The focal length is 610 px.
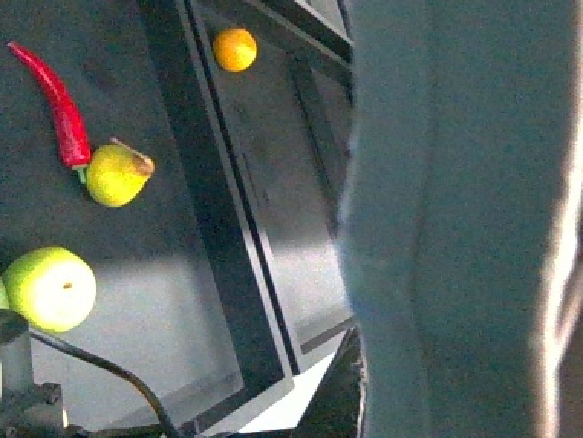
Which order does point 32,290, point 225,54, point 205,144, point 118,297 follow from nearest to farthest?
point 32,290, point 118,297, point 205,144, point 225,54

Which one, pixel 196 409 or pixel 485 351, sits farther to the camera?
pixel 196 409

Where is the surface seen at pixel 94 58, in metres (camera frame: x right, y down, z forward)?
(-0.254, -0.206, 0.802)

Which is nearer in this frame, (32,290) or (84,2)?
(32,290)

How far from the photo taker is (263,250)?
928 millimetres

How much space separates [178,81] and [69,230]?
33.9cm

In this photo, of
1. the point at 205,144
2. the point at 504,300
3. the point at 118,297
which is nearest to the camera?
the point at 504,300

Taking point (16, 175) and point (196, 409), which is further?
point (196, 409)

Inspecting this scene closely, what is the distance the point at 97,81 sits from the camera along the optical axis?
0.79m

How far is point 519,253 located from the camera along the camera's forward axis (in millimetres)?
46

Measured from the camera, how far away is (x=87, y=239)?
69.2 cm

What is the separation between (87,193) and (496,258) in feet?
2.34

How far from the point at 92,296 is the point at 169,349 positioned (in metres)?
0.20

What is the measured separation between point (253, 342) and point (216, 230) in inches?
6.68

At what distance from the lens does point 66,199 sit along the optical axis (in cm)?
68.2

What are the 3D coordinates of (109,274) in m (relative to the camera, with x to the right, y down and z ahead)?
(-0.205, 0.063, 0.704)

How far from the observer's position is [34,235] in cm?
62.8

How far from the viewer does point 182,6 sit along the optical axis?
0.95 metres

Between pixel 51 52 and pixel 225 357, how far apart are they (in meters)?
0.45

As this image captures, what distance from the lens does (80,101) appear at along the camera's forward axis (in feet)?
2.48

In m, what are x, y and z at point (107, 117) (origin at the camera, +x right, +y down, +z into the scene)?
(-0.233, -0.130, 0.792)

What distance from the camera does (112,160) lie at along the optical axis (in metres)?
0.69

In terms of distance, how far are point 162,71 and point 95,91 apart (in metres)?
0.17
